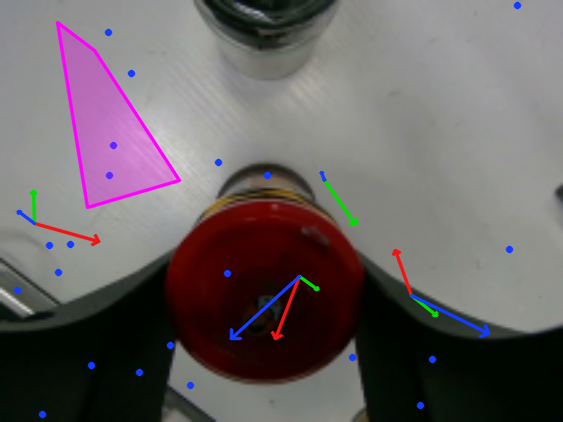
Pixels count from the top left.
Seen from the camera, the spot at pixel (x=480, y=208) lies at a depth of 245 mm.
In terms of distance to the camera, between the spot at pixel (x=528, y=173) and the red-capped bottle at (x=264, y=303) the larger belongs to the spot at pixel (x=528, y=173).
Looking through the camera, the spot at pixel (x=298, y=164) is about 231 mm away.
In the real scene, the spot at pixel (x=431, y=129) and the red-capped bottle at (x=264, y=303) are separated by 183 mm, point to point.
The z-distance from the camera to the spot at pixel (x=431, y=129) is 230 mm.
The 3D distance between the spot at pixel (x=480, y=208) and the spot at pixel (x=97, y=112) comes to 268 mm.
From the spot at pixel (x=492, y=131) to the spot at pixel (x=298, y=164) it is 135 mm.
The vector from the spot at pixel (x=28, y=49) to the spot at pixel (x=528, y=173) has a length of 338 mm.
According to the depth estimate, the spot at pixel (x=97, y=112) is 218 mm from the camera.
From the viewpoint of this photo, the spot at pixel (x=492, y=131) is 232 mm away.
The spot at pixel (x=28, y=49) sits 207 mm from the camera.
